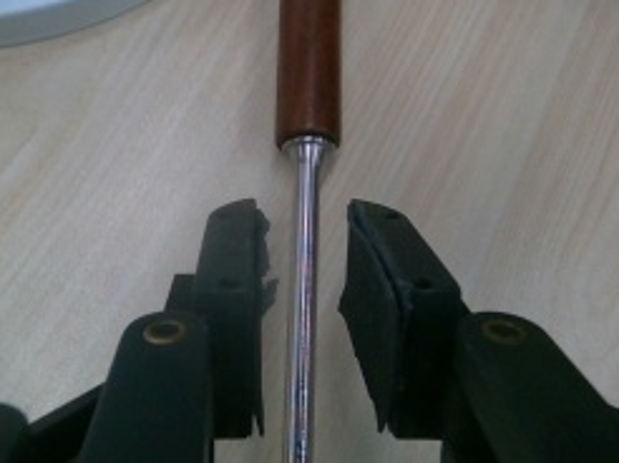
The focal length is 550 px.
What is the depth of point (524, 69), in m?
0.171
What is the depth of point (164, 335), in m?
0.072
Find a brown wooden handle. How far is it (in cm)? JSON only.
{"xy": [310, 6], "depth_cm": 14.8}
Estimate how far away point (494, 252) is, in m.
0.152
